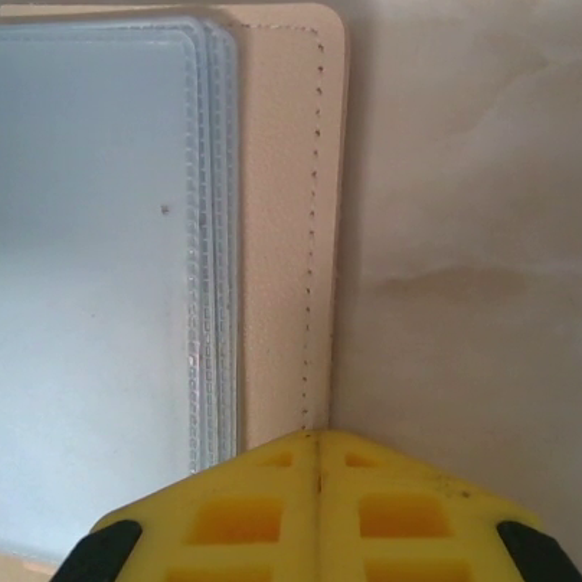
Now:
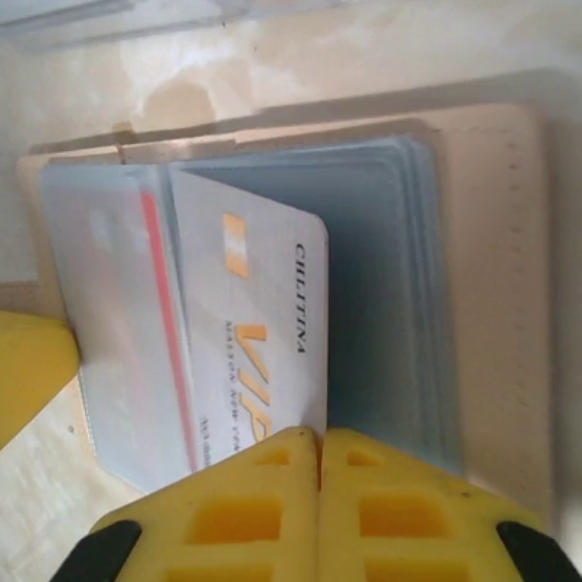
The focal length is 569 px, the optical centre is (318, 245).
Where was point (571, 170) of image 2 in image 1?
[364, 68]
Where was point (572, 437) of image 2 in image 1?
[348, 337]
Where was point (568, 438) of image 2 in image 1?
[344, 339]
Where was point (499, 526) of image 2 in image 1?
on the gripper
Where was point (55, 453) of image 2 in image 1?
out of view
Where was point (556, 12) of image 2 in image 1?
out of view
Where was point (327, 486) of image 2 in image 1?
on the gripper
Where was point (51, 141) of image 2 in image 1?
out of view
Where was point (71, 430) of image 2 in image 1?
out of view
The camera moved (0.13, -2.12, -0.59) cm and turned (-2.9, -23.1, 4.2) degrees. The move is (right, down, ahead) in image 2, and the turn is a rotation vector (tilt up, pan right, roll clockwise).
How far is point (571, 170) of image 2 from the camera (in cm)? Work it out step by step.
Same point in image 1: (364, 68)
Lens distortion: small
Corrected for the turn = (364, 68) rotated by (2.9, 23.1, -4.2) degrees = (603, -1)
Disparity in y = -1 - 170 = -171 px
Pixels from centre = -1 - 245 = -246 px
Depth = (focal length × move down - pixels from centre × move ahead) / disparity = (569 × (-2.12) - (-246) × (-0.59)) / (-171) = (-1206.28 - 145.14) / (-171) = -1351.42 / (-171) = 7.9 cm
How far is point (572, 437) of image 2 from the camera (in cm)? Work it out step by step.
Same point in image 1: (348, 337)
Lens distortion: small
Corrected for the turn = (348, 337) rotated by (2.9, 23.1, -4.2) degrees = (602, 304)
Disparity in y = 304 - 437 = -133 px
Pixels from centre = 304 - 245 = 59 px
Depth = (focal length × move down - pixels from centre × move ahead) / disparity = (569 × (-2.12) - 59 × (-0.59)) / (-133) = (-1206.28 - (-34.81)) / (-133) = -1171.47 / (-133) = 8.8 cm
